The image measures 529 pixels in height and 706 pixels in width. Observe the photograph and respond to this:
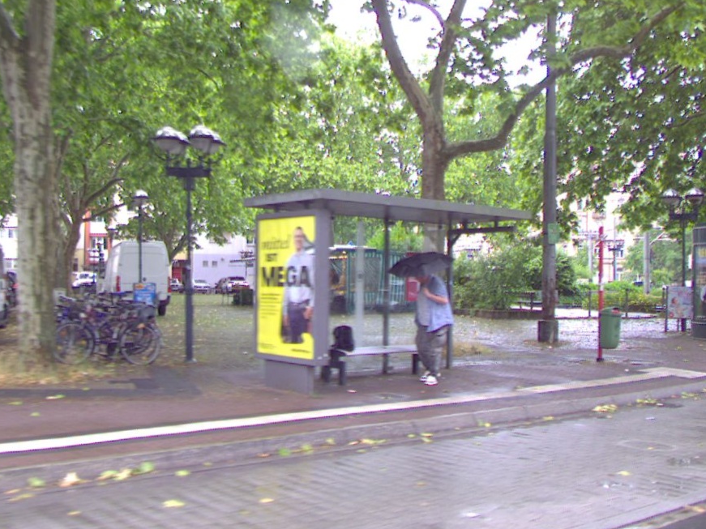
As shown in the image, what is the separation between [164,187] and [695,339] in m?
31.8

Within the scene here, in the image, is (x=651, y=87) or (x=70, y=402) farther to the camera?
(x=651, y=87)

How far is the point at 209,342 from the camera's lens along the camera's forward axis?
17731mm

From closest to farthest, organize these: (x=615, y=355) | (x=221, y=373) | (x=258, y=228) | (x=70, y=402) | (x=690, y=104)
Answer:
(x=70, y=402)
(x=258, y=228)
(x=221, y=373)
(x=615, y=355)
(x=690, y=104)

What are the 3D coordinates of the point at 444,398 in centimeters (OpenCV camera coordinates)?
(110, 160, 1002)

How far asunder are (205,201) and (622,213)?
21502 millimetres

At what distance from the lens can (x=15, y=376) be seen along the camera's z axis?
10.1 m

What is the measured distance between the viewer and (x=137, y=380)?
10.6 meters

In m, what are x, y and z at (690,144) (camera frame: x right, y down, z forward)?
(12.49, -4.30, 31.81)

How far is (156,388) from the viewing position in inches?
391

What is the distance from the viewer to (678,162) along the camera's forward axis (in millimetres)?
32251

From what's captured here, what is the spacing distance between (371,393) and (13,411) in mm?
4411

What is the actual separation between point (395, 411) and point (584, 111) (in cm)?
2032

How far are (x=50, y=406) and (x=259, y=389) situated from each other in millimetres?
2749

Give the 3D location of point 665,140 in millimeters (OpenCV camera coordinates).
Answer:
(11962, -4583, 32784)

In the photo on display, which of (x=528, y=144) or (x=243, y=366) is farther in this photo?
(x=528, y=144)

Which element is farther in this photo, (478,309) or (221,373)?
(478,309)

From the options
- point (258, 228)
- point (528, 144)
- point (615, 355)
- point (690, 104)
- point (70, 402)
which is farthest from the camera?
point (690, 104)

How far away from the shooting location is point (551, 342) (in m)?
18.7

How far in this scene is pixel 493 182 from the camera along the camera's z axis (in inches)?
2631

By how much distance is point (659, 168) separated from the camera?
32081 mm

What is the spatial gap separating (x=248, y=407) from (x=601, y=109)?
2077 centimetres

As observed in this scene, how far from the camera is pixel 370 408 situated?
358 inches
